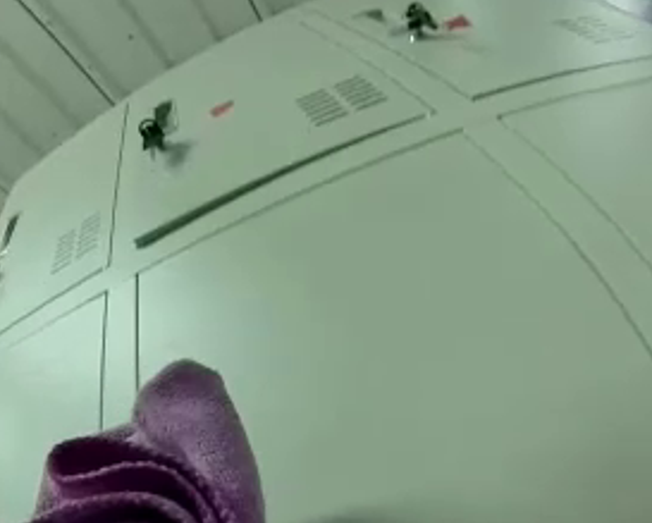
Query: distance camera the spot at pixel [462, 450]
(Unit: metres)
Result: Estimated at 0.139 metres.
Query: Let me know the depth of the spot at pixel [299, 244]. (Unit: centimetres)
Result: It's roughly 23.5 centimetres from the lens.
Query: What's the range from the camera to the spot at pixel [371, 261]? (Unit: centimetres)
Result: The spot at pixel [371, 261] sits about 21.3 centimetres away.
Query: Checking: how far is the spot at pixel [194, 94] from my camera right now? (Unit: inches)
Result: Its depth is about 18.0 inches.
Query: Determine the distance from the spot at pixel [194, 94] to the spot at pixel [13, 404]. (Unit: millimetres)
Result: It comes to 426 millimetres.
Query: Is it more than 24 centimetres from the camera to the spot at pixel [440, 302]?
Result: no
